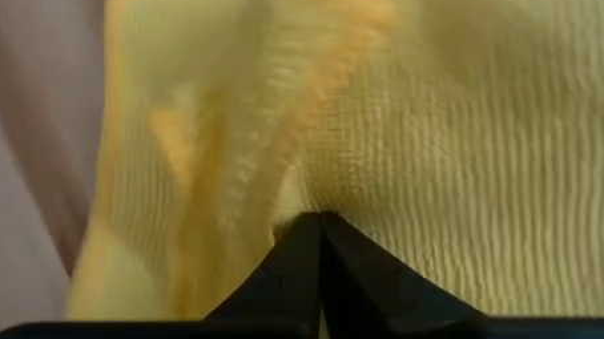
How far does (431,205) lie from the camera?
0.103 m

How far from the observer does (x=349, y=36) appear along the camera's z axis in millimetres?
102

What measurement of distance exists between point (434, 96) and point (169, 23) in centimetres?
7.2

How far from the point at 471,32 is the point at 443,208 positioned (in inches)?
1.62

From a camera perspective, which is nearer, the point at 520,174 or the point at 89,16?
the point at 520,174

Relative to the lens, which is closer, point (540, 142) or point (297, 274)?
point (297, 274)

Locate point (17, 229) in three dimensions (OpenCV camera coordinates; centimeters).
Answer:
(-8.9, 1.9, 13.0)

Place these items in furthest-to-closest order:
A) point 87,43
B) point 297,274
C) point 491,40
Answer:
point 87,43 > point 491,40 > point 297,274

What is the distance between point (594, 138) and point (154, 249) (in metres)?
0.110

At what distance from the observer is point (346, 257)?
0.264ft

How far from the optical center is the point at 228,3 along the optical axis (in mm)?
111

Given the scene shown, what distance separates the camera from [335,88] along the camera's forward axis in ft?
0.339

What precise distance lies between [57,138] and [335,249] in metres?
0.095

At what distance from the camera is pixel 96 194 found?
119 millimetres

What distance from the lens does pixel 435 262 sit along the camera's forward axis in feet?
0.344

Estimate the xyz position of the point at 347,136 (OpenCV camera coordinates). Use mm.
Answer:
(11, -8, 105)

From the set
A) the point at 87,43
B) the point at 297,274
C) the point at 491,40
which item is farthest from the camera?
the point at 87,43

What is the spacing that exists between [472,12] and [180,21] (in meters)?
0.074

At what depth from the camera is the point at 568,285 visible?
0.101m

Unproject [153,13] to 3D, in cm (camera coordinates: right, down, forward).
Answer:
(-4.1, -4.3, 11.6)

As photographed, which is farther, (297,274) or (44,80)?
(44,80)

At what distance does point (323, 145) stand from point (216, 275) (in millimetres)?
43

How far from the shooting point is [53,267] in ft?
0.418
